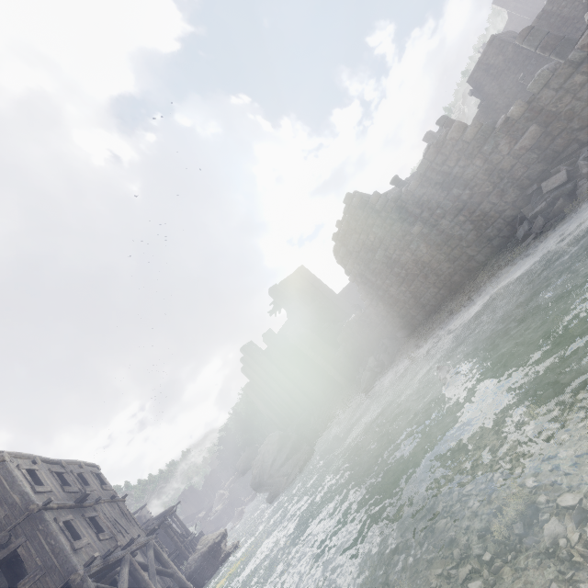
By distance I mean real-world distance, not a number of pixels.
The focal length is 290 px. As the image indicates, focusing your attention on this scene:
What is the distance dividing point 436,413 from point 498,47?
3844 cm

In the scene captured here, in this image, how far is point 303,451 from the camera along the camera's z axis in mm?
26797

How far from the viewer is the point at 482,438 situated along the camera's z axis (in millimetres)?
5547

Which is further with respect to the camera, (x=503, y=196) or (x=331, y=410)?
(x=331, y=410)

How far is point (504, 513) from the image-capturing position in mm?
3873

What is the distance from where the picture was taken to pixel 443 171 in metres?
11.8

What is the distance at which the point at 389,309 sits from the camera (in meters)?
17.8

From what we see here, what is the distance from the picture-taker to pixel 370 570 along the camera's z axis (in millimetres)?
5340

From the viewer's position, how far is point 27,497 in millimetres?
10945

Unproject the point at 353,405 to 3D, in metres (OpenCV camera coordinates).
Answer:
(4.00, 7.53, 19.83)

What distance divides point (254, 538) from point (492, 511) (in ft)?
60.6

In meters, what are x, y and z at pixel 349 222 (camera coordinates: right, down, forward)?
(3.08, -3.94, 16.28)

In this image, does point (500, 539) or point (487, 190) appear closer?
point (500, 539)

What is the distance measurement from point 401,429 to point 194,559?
67.7ft

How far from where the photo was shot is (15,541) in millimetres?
10180

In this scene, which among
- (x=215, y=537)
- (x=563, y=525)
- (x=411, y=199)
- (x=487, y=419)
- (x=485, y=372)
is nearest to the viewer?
(x=563, y=525)

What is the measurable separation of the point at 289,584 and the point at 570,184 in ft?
44.9

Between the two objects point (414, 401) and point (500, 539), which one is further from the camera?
point (414, 401)

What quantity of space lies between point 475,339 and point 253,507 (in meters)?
29.2

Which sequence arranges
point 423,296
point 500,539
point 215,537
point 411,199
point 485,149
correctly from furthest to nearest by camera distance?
point 215,537 > point 423,296 > point 411,199 > point 485,149 > point 500,539

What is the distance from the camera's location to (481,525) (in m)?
4.04

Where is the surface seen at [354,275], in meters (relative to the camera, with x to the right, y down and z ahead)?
(3.74, -1.17, 18.27)

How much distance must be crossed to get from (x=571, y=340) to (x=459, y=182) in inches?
326
